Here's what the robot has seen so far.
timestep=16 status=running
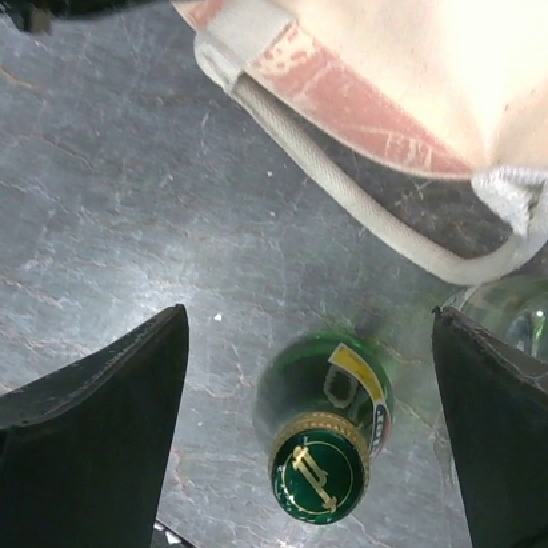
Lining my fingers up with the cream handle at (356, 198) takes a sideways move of 1.1 inches to the right.
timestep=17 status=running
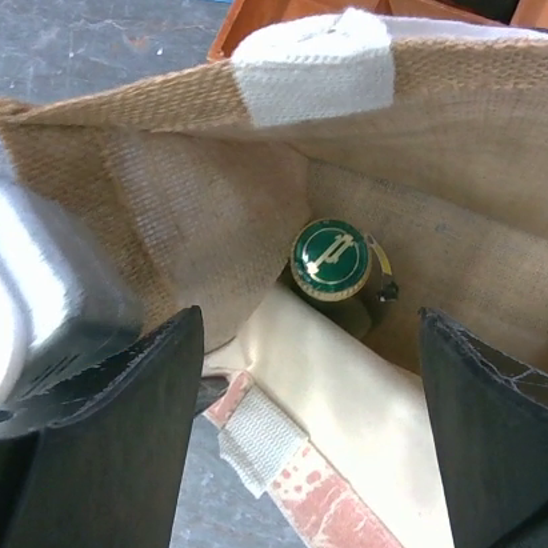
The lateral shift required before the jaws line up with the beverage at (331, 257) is 0.3 inches to the right.
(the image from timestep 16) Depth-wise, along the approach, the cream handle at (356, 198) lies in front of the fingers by 5.8 inches.
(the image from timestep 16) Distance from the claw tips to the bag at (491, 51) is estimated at 4.6 inches.
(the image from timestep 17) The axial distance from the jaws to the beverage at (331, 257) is 1.2 inches.
